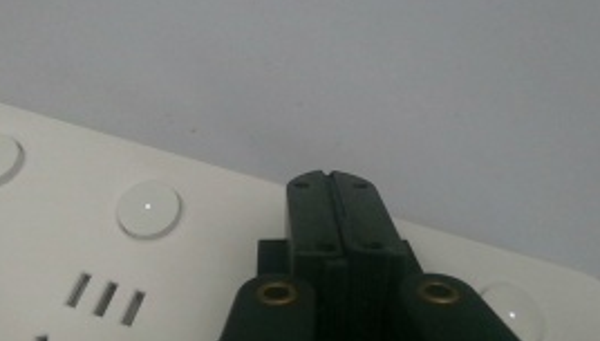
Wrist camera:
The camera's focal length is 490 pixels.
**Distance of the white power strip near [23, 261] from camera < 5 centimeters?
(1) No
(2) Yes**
(1)

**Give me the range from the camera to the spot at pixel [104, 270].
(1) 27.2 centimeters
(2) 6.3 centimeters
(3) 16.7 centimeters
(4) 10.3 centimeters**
(4)

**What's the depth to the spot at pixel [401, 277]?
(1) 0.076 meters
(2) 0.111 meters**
(1)

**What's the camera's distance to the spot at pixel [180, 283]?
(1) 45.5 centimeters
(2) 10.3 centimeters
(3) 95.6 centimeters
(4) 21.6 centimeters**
(2)

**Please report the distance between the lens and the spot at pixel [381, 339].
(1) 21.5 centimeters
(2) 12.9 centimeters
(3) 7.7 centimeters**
(3)

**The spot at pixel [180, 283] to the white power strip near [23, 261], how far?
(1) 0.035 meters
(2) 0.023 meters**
(1)

